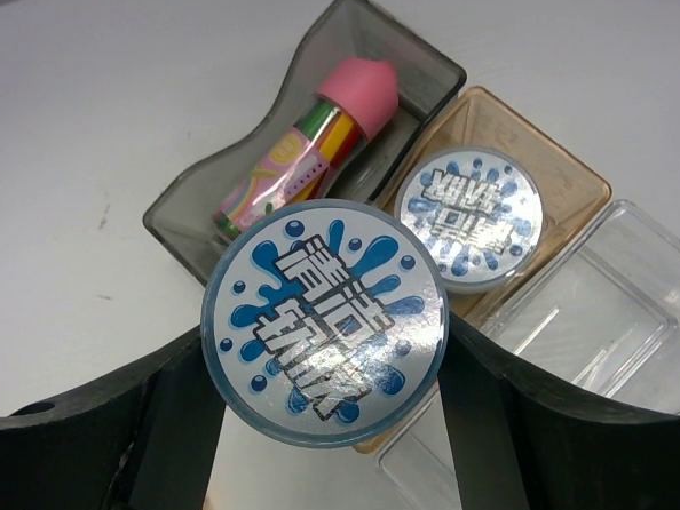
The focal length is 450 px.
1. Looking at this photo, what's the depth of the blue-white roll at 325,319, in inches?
Approximately 4.3 inches.
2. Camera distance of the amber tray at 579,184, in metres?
Depth: 0.194 metres.
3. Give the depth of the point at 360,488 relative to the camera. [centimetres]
About 25.0 centimetres from the camera.
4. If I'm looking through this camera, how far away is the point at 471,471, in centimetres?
Around 10.5 centimetres.
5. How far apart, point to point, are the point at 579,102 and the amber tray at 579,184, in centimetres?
The distance is about 9.8 centimetres.
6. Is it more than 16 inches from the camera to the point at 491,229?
No.
